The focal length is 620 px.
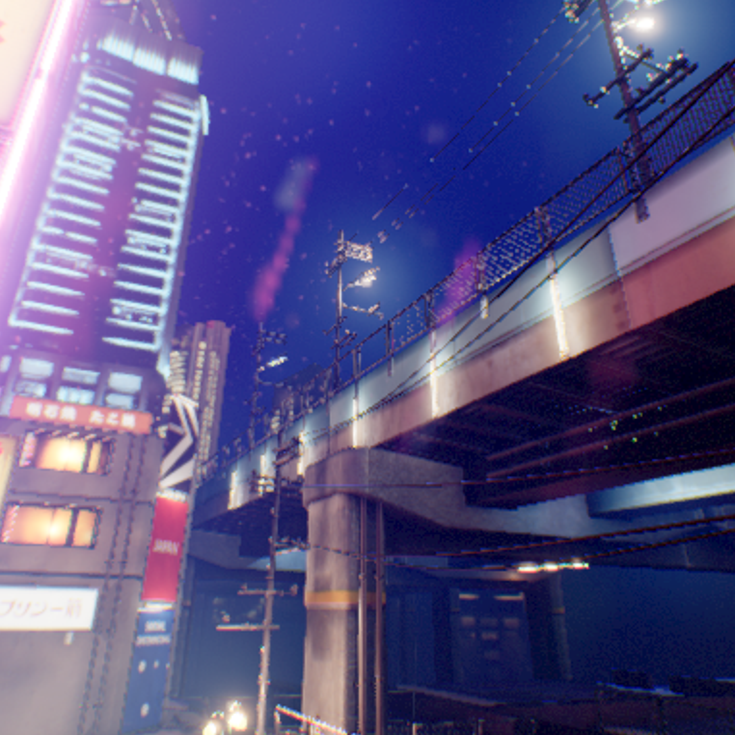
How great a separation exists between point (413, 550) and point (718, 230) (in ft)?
49.2

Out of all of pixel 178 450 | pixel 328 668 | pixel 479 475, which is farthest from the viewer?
pixel 178 450

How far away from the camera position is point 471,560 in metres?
47.9

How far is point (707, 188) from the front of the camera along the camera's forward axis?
1062cm

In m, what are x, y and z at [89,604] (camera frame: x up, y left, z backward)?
(-9.32, 11.24, -26.11)

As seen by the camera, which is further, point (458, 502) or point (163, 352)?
point (163, 352)

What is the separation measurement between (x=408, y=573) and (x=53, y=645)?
2968 centimetres

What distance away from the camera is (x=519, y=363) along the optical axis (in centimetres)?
1458

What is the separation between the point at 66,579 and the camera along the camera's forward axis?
2616cm

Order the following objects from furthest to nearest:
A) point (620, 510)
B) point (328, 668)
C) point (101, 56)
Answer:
point (101, 56), point (620, 510), point (328, 668)

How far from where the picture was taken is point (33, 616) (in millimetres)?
25131

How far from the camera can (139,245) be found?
61.1 m

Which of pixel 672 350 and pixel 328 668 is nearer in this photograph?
pixel 672 350

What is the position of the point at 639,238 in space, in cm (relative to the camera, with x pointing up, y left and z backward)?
(256, -523, -1182)

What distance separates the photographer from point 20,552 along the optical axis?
25.6 m

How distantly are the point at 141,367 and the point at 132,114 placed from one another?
2944 cm

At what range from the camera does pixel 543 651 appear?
177 feet

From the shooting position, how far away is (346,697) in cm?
1861

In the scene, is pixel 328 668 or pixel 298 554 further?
pixel 298 554

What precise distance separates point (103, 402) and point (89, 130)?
29629 millimetres

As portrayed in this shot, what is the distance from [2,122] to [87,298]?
55706mm

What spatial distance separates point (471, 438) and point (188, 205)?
177 ft

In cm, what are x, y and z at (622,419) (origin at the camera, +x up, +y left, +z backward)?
(-119, -642, -1612)
